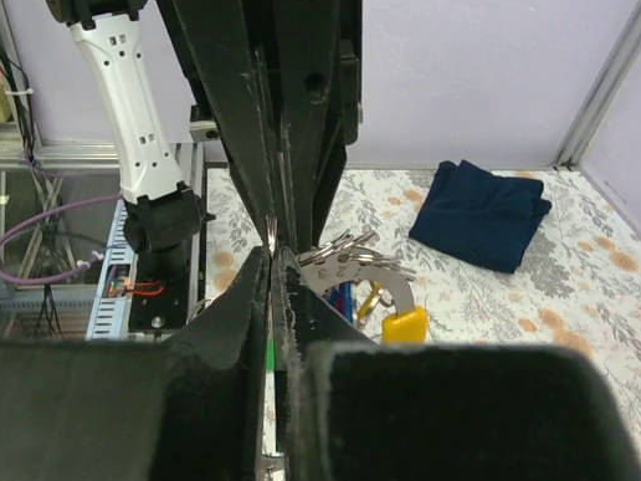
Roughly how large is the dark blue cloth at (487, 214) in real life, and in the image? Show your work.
Real span ≈ 16.9 cm
Endpoints: (430, 190), (533, 234)
Apparent span = sqrt((533 - 430)^2 + (234 - 190)^2) = 112 px
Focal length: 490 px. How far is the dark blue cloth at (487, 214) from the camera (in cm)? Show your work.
Distance = focal length * real span / apparent span = 490 * 16.9 / 112 = 73.9 cm
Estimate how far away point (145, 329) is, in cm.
58.5
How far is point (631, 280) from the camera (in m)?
0.713
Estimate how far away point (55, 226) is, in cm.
72.7
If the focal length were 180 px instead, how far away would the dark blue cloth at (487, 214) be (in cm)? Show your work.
Distance = focal length * real span / apparent span = 180 * 16.9 / 112 = 27.2 cm
